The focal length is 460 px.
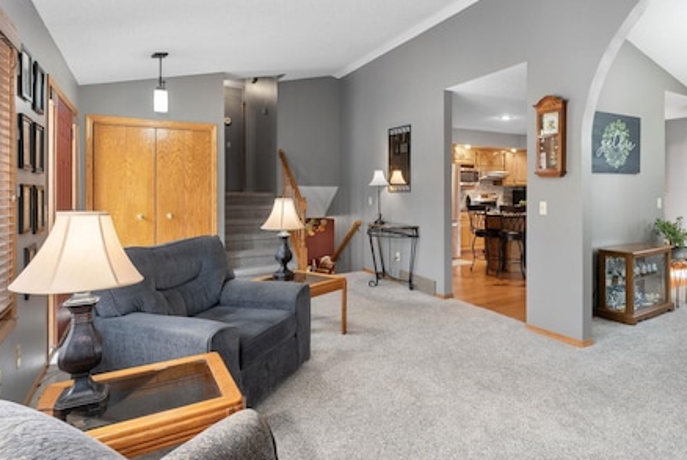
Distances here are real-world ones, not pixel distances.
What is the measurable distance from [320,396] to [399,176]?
11.6 ft

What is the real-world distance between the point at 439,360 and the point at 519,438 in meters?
1.11

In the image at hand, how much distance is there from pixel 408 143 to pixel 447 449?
13.5 ft

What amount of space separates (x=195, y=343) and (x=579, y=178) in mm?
2913

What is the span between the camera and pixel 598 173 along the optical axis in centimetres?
436

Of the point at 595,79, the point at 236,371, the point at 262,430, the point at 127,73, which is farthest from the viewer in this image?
the point at 127,73

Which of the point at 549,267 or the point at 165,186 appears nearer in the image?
the point at 549,267

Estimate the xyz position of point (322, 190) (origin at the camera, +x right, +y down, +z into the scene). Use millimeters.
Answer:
(-299, -635, 7512)

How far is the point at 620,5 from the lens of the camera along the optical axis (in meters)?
3.03

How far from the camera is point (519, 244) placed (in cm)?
672

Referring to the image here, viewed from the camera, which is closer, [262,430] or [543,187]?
[262,430]

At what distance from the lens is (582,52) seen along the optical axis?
3331 millimetres

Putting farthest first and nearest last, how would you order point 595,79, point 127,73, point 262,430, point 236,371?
point 127,73, point 595,79, point 236,371, point 262,430

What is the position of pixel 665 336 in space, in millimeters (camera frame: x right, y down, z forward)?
(2714, 897, 3630)

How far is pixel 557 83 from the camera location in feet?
11.7

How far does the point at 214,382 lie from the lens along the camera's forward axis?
6.29 ft

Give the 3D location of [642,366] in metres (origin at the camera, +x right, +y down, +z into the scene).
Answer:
(2.09, 0.95, 3.04)

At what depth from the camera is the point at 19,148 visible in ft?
9.02

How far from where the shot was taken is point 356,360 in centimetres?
337

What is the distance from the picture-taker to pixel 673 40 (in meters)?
4.39

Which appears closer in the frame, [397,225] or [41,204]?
[41,204]

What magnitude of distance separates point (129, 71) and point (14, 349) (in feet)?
11.0

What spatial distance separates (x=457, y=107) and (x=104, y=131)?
14.2ft
